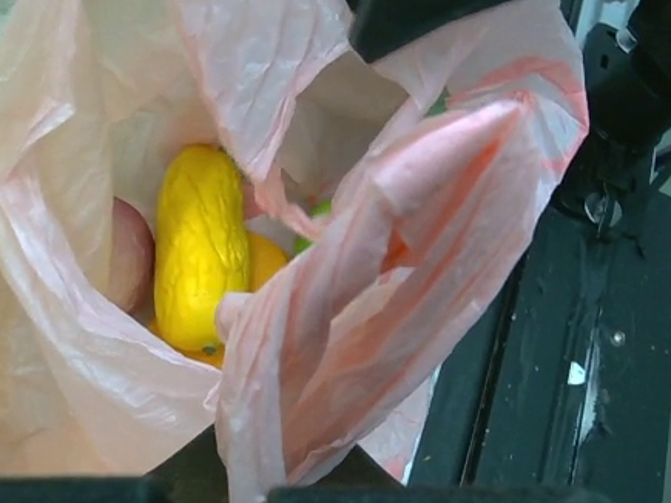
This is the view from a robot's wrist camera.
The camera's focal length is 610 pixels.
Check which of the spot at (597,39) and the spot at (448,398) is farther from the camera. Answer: The spot at (597,39).
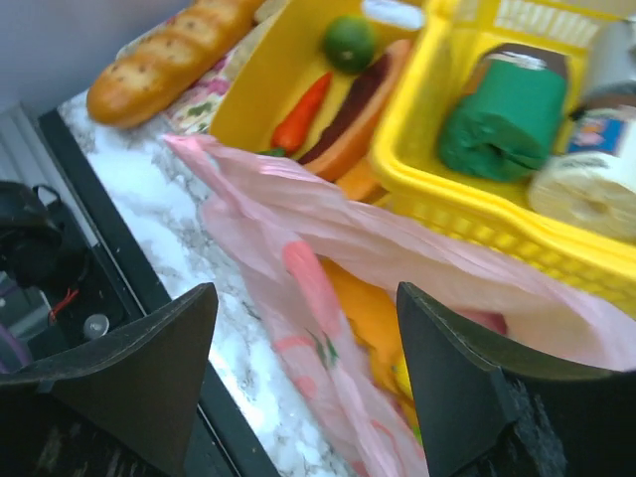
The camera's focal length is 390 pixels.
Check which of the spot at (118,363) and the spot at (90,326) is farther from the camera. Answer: The spot at (90,326).
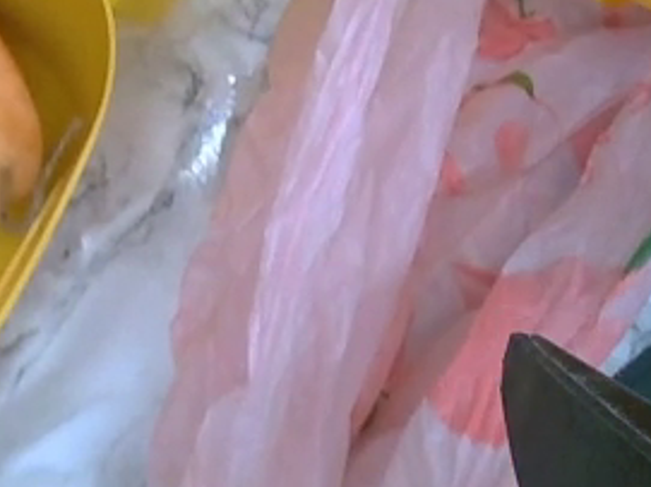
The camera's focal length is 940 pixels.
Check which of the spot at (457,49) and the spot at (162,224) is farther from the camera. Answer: The spot at (162,224).
